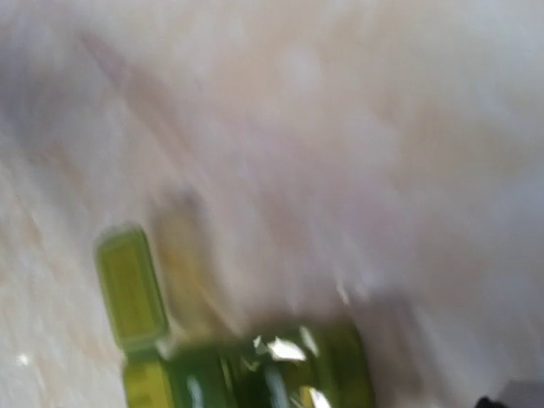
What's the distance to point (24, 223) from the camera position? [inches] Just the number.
9.7
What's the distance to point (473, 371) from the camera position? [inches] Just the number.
3.8
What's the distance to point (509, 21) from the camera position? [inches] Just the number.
3.8
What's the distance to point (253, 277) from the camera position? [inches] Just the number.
5.5
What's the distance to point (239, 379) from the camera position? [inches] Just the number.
4.3
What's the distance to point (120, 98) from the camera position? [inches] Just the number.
7.5
